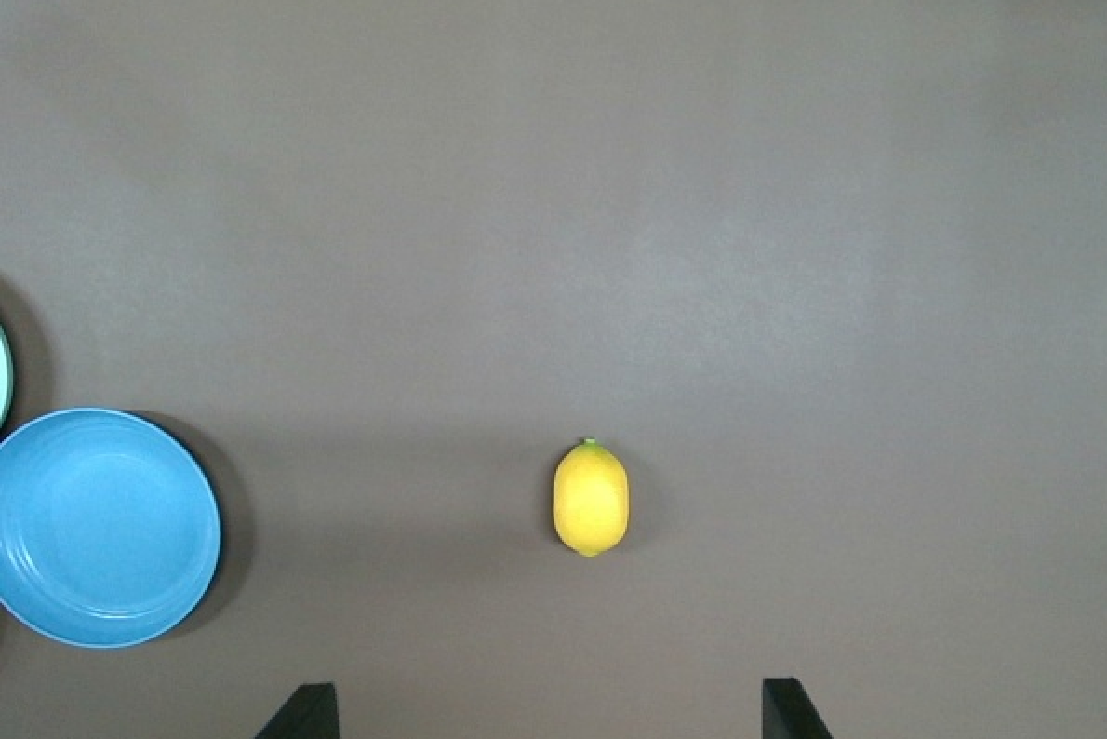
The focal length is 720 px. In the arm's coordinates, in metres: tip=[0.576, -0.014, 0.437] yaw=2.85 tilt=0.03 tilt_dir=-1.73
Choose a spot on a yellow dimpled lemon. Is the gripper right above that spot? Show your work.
Yellow dimpled lemon: pixel (588, 479)
Spot straight below the gripper: (583, 462)
Gap right in the picture ≈ 0.004 m
Gap up in the picture ≈ -0.012 m
Picture right, in the arm's axes = (cos(yaw), sin(yaw)) = (cos(2.85), sin(2.85)) = (-0.958, 0.287)
Picture up, in the arm's axes = (-sin(yaw), cos(yaw)) = (-0.287, -0.958)
Move = gap right · picture right + gap up · picture up = 0.004 · (-0.958, 0.287) + (-0.012) · (-0.287, -0.958) = (0.000, 0.013) m
Goal = tip + move = (0.576, -0.014) + (0.000, 0.013) = (0.576, -0.001) m
Distance to move = √(0.000² + 0.013²) = 0.013 m
Lined up (within 0.02 m)? 0.013 < 0.02, so yes
